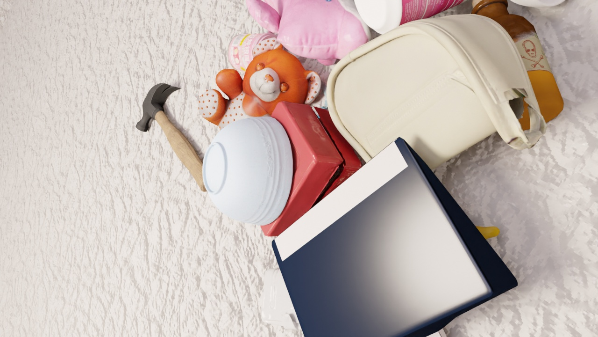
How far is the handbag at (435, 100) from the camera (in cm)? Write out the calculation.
Edges: (327, 93), (535, 94)
Real span ≈ 23.0 cm
Span in pixels = √((535 − 327)² + (94 − 93)²) = 208 px
Focal length ≈ 430 px
Depth = focal length × real span / span in pixels = 430 × 23.0 / 208 = 47.5 cm
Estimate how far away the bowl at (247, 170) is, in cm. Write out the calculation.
Edges: (251, 117), (251, 224)
Real span ≈ 14.2 cm
Span in pixels = 224 − 117 = 107 px
Depth = focal length × real span / span in pixels = 430 × 14.2 / 107 = 57.1 cm
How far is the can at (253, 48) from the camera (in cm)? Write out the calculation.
Edges: (231, 65), (273, 33)
Real span ≈ 8.9 cm
Span in pixels = √((273 − 231)² + (65 − 33)²) = 53 px
Depth = focal length × real span / span in pixels = 430 × 8.9 / 53 = 72.2 cm
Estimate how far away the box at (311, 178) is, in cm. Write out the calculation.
Edges: (280, 102), (280, 233)
Real span ≈ 18.2 cm
Span in pixels = 233 − 102 = 131 px
Depth = focal length × real span / span in pixels = 430 × 18.2 / 131 = 59.7 cm
